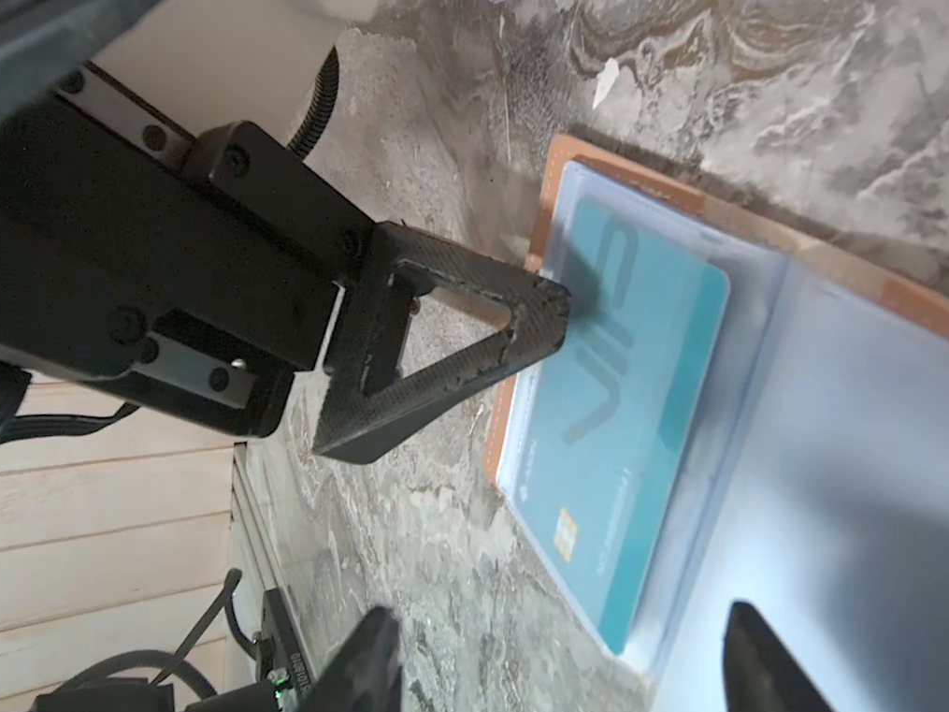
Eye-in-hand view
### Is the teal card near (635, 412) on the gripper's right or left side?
right

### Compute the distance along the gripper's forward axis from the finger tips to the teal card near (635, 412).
5.0 cm

